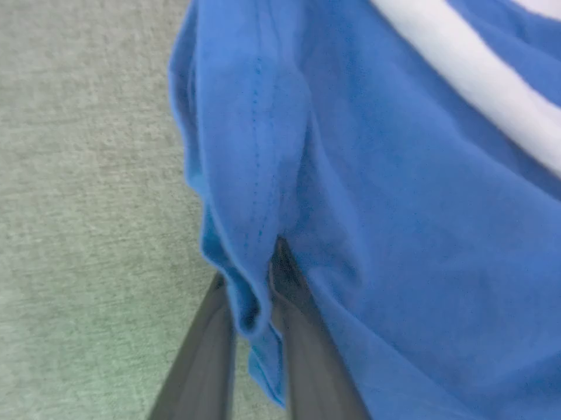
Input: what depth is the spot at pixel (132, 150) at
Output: Depth: 0.086m.
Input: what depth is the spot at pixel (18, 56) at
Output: Depth: 0.080m.
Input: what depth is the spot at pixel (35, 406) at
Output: Depth: 0.087m.
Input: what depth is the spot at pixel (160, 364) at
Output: Depth: 0.093m.
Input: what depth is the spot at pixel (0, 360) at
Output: Depth: 0.084m.
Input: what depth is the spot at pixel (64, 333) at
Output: Depth: 0.086m.
